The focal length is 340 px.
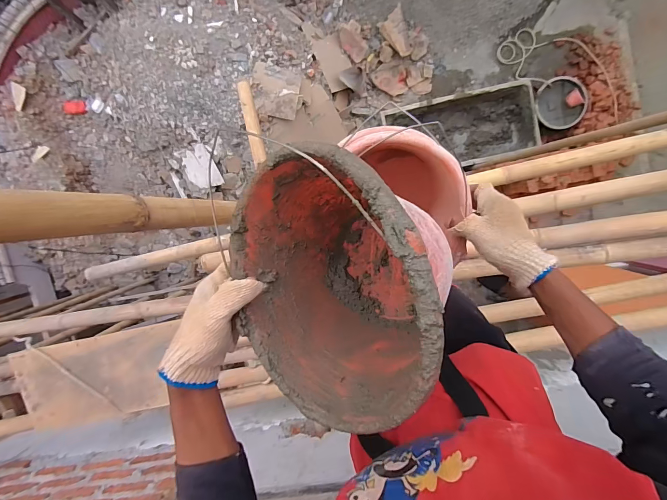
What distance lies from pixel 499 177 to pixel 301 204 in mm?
1033

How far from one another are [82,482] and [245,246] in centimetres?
153.2

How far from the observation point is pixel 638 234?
114.2cm

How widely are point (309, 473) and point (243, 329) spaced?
1000 mm

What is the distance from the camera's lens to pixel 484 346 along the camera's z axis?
1.677ft

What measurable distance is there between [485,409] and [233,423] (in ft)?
4.36

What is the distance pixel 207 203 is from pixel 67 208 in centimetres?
26.5

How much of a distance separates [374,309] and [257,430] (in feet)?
3.87

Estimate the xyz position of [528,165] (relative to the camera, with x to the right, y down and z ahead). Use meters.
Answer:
(0.684, -0.296, 1.196)

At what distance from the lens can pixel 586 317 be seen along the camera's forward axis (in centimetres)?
35.7

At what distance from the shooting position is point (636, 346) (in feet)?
1.10

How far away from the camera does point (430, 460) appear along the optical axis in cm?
29.3

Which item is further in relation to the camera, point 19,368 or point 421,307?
point 19,368

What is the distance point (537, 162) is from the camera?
120.9cm

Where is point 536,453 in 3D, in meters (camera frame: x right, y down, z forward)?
(0.148, 0.148, 0.248)

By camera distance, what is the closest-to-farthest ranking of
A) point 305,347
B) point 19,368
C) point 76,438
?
point 305,347 → point 19,368 → point 76,438

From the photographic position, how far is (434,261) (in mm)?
320

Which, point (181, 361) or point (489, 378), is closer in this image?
point (181, 361)

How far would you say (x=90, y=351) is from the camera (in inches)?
50.69

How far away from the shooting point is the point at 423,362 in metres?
0.25

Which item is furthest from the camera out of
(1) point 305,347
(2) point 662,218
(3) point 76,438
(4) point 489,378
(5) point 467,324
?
(3) point 76,438

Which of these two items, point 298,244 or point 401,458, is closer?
point 401,458

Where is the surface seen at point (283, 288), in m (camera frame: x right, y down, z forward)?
(-0.060, 0.045, 0.403)
